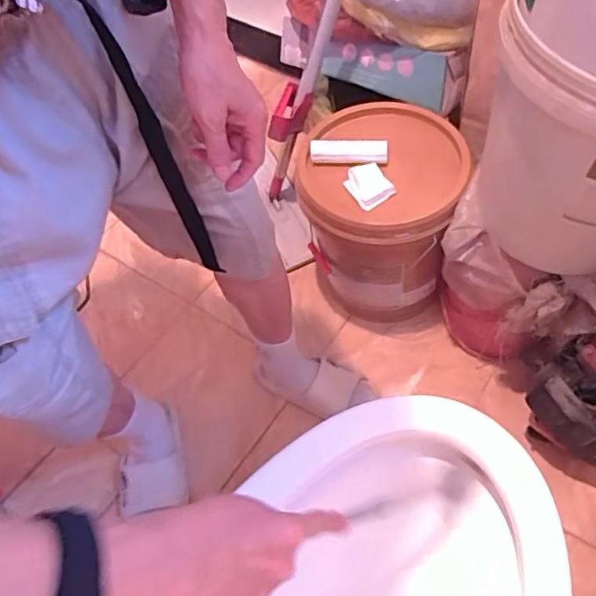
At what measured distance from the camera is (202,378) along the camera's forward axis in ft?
3.854

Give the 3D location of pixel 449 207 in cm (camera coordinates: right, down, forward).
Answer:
(24.5, -14.5, 86.9)

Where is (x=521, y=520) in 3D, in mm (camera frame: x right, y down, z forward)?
(222, 220, 536)

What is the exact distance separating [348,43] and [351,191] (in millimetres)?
402

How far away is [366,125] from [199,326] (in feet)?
1.846

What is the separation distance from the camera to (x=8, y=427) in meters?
1.212

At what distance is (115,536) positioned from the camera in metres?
0.335

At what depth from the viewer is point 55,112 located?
20.30 inches

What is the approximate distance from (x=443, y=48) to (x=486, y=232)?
419mm

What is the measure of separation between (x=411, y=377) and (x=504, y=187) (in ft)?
1.575

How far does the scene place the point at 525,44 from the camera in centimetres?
55.8

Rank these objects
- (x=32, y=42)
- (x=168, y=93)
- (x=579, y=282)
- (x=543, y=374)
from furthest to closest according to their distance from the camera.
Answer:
(x=543, y=374), (x=579, y=282), (x=168, y=93), (x=32, y=42)

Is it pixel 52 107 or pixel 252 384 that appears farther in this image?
pixel 252 384

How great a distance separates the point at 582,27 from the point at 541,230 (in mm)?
279

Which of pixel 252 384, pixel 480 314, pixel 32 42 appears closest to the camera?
pixel 32 42

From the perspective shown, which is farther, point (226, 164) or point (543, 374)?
point (543, 374)

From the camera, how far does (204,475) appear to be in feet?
3.456

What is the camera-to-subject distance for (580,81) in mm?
516

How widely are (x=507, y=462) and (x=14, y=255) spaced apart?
509 mm

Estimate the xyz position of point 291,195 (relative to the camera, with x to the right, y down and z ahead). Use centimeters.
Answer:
(-1.1, -25.1, 136.5)

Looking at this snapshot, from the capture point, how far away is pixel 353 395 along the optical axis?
1.039m

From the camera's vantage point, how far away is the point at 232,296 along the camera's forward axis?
87.3 centimetres

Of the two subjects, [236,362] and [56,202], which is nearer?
[56,202]
